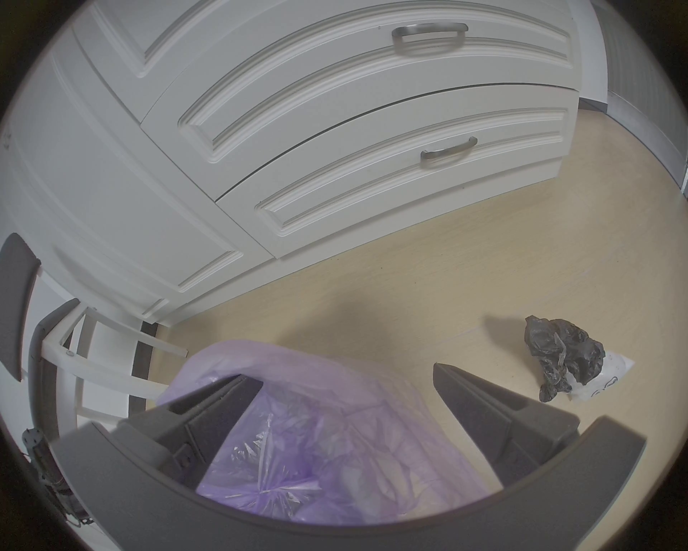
Please tell me the depth of pixel (448, 215) as seen from the camera.
385 mm

Could you estimate how much farther pixel (245, 306) is from the camera than pixel (369, 160)?
240 mm

Where along the depth axis is pixel (388, 144), counting from the camera?
244 mm

I'd like the distance from the camera to pixel (450, 123).
215 mm

